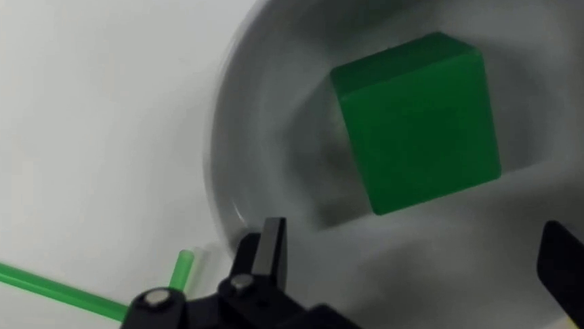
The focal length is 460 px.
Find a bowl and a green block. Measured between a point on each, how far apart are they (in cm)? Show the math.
Bowl: pixel (423, 268), depth ≈ 22.3 cm
Green block: pixel (411, 91), depth ≈ 16.4 cm
Offset across the image ≈ 7.5 cm
Depth offset = 22.3 − 16.4 = 5.9 cm
Distance = √(offset across the image² + depth offset²) = √(7.5² + 5.9²) = 9.5 cm
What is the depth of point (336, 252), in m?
0.220
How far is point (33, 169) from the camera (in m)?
0.229
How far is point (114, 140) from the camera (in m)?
0.225
